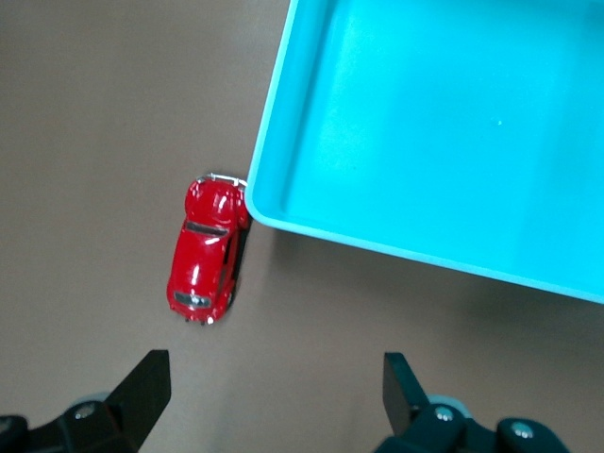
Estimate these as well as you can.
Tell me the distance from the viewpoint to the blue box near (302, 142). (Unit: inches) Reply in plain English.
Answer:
The distance between the lens and the blue box near (302, 142) is 11.2 inches.
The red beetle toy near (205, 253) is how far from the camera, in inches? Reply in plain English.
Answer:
The red beetle toy near (205, 253) lies at roughly 9.9 inches from the camera.
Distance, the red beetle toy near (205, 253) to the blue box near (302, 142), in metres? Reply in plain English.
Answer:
The straight-line distance between the red beetle toy near (205, 253) and the blue box near (302, 142) is 0.111 metres.
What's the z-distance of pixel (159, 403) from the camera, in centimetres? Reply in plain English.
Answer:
Pixel (159, 403) sits 13.9 centimetres from the camera.
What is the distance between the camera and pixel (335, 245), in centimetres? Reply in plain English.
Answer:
The depth of pixel (335, 245) is 28.5 centimetres.
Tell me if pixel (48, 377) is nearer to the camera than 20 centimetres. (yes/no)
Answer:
No.
